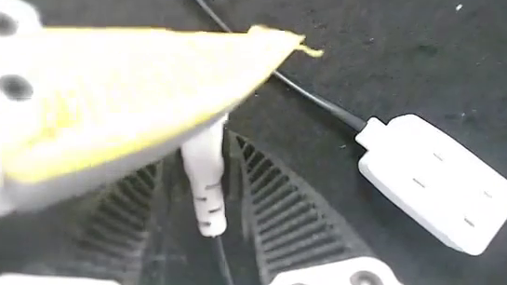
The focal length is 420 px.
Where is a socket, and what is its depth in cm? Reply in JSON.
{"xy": [440, 183], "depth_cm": 14.9}
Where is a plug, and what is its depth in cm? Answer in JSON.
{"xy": [204, 192], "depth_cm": 11.7}
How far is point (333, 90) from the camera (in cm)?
17.3
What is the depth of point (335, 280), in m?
0.076
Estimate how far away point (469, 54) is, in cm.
17.6
